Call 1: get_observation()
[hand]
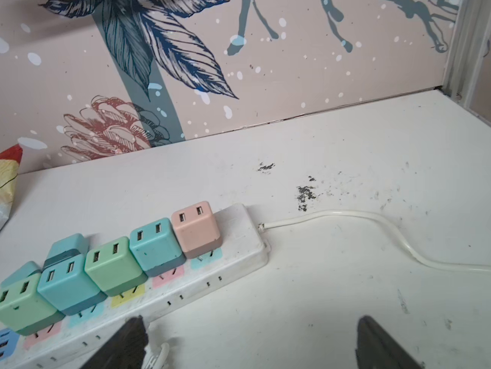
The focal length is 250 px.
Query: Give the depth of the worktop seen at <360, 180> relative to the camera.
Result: The worktop seen at <360, 180> lies at roughly 0.347 m from the camera.
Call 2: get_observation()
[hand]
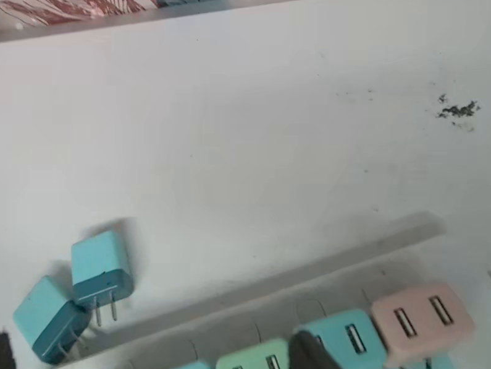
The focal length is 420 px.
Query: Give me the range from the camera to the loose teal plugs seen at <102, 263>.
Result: The loose teal plugs seen at <102, 263> have a depth from the camera of 0.316 m.
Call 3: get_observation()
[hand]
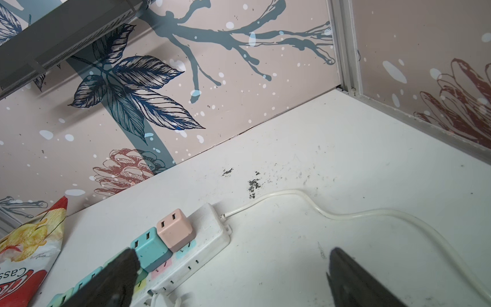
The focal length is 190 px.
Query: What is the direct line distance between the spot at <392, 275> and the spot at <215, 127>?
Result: A straight line from the spot at <392, 275> to the spot at <215, 127> would be 0.493 m long.
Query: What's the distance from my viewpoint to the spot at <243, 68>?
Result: The z-distance from the camera to the spot at <243, 68> is 0.524 m.
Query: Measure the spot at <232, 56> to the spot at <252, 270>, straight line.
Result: The 3D distance between the spot at <232, 56> and the spot at <252, 270> comes to 0.459 m.
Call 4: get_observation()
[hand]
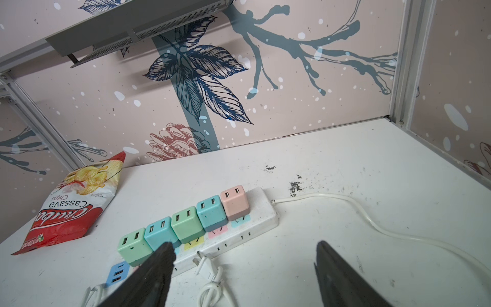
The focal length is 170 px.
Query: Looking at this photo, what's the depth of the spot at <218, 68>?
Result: From where the picture was taken, the spot at <218, 68> is about 0.523 m away.
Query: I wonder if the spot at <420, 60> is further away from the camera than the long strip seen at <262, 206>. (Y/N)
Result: Y
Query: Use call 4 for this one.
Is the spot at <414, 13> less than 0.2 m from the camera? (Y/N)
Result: N
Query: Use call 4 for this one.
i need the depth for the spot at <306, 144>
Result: The spot at <306, 144> appears at a camera distance of 0.489 m.
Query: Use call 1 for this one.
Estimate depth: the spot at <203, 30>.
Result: The camera sees the spot at <203, 30> at a depth of 0.478 m.
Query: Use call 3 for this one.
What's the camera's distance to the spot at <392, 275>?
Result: The camera's distance to the spot at <392, 275> comes out to 0.205 m.
